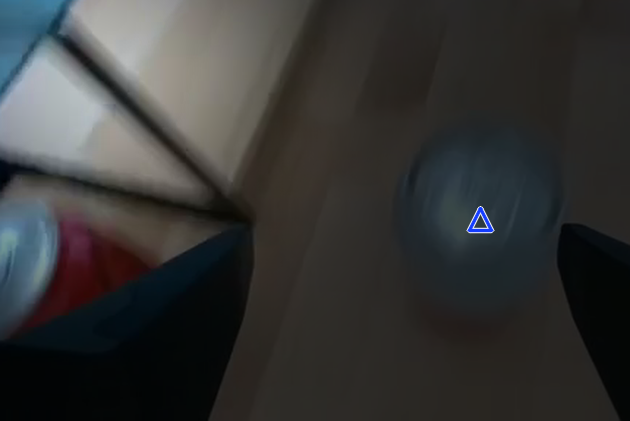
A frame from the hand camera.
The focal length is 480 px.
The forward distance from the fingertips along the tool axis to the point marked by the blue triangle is 47 mm.
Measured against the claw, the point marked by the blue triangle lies right.
